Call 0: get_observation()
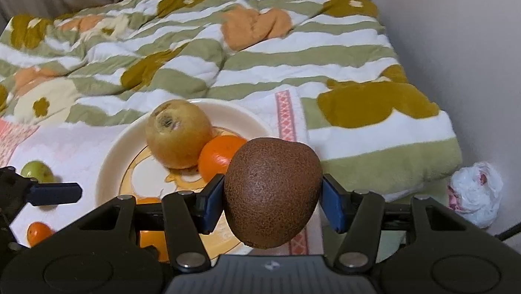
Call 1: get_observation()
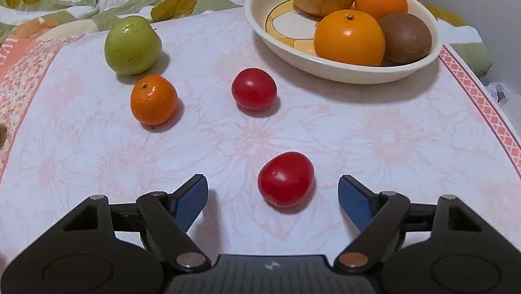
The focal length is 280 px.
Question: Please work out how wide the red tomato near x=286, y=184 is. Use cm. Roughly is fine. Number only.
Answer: 3

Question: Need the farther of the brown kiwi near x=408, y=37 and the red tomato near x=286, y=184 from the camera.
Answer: brown kiwi

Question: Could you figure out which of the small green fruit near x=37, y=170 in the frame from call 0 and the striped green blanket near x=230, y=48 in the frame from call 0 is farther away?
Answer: striped green blanket

